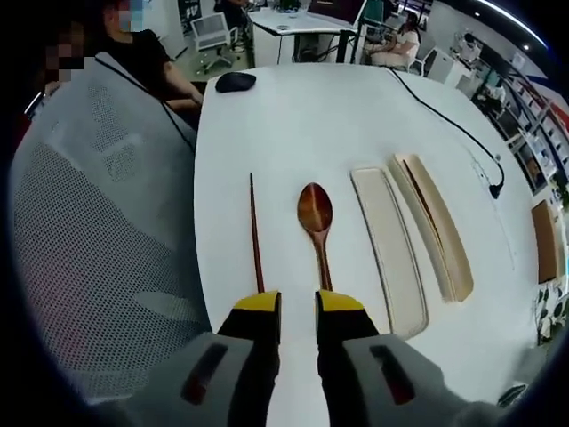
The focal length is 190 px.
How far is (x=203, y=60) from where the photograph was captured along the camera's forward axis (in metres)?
2.302

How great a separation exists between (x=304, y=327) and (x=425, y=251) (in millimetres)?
180

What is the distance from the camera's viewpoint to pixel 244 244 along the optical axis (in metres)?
0.205

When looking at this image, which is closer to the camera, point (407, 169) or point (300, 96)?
point (407, 169)

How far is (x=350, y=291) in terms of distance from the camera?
0.184 meters

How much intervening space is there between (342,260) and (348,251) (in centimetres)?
1.2

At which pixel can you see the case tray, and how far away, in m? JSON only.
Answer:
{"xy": [388, 251], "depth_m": 0.202}

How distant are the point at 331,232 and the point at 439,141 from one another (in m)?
0.344

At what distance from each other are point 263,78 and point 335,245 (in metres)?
0.419

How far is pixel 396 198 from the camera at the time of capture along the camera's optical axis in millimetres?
234

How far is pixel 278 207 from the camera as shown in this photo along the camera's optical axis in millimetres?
226

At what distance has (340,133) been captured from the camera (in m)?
0.289

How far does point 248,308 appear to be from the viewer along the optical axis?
3.27 inches

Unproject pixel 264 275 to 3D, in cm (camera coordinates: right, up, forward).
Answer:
(-3.2, -7.2, 19.0)

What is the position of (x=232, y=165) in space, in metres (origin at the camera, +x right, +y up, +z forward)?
(-0.088, 0.060, 0.254)

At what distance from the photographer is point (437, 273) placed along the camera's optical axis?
0.606ft

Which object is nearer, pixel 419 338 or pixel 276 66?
pixel 419 338

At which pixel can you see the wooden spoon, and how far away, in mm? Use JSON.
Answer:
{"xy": [316, 228], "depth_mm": 205}

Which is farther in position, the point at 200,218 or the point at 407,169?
the point at 407,169
